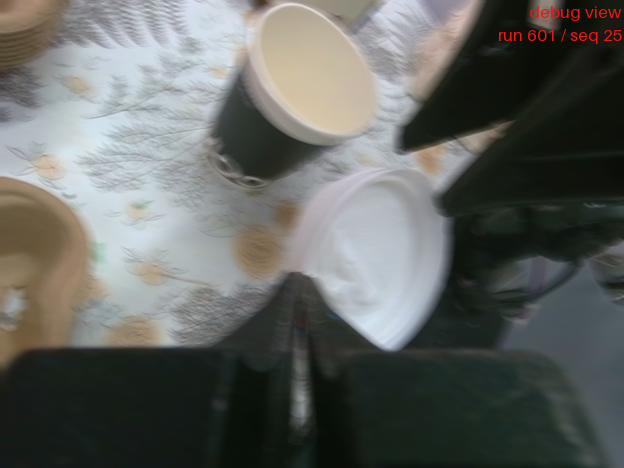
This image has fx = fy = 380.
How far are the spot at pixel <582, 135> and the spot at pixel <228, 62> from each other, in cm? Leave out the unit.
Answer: 26.7
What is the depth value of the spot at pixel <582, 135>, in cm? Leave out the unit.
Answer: 15.8
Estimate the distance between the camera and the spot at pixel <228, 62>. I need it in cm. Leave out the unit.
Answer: 32.4
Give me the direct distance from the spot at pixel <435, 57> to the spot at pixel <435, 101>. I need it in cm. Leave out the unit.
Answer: 28.9
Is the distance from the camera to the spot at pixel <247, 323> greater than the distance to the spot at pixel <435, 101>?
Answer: No.
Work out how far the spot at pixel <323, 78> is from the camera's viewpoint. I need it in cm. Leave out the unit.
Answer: 23.4
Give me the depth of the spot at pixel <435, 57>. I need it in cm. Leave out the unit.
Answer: 45.2
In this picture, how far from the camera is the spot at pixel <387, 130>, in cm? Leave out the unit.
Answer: 42.2
